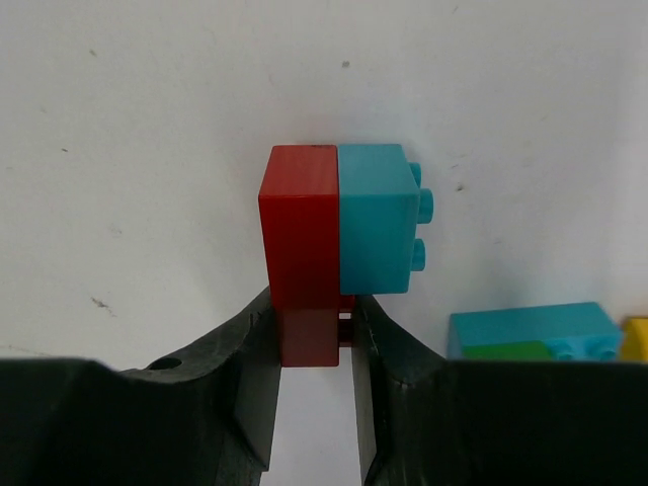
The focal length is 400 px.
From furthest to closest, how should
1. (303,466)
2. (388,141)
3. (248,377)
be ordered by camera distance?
(303,466) > (388,141) > (248,377)

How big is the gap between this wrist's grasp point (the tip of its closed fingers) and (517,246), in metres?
0.081

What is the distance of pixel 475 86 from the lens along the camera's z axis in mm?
124

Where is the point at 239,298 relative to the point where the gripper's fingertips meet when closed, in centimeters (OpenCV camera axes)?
(-3.4, 0.6, 2.2)

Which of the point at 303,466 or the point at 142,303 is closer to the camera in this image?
the point at 142,303

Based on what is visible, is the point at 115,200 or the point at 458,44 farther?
the point at 115,200

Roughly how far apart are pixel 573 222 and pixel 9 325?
24.6cm

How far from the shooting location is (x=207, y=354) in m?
0.080

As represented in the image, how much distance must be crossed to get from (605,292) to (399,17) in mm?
143

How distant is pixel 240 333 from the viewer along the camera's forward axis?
0.093 m

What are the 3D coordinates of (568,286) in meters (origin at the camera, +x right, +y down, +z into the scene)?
(0.101, 0.019, 0.168)

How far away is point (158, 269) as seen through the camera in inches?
6.41

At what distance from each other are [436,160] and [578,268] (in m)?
0.081

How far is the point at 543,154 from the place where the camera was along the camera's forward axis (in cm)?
13.6

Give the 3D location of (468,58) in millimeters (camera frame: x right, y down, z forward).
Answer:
(41, -55, 120)

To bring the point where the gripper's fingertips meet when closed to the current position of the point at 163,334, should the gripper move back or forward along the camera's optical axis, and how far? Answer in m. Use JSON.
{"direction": "forward", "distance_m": 0.034}

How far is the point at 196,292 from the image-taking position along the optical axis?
169 millimetres

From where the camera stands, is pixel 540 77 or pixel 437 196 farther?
pixel 437 196

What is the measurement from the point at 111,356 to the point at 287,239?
14.4cm

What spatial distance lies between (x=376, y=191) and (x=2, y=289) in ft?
0.563

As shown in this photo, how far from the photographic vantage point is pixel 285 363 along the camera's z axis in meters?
0.129

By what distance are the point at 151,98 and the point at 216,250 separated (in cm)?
6.0

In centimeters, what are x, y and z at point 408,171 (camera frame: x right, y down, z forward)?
(2.0, -1.8, 10.5)

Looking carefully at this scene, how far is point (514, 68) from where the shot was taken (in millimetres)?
121

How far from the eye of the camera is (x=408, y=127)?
0.429 feet

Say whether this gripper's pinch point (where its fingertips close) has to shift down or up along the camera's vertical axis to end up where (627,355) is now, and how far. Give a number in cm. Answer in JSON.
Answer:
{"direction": "down", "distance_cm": 3.2}

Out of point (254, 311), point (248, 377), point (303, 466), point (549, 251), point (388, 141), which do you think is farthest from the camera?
point (303, 466)
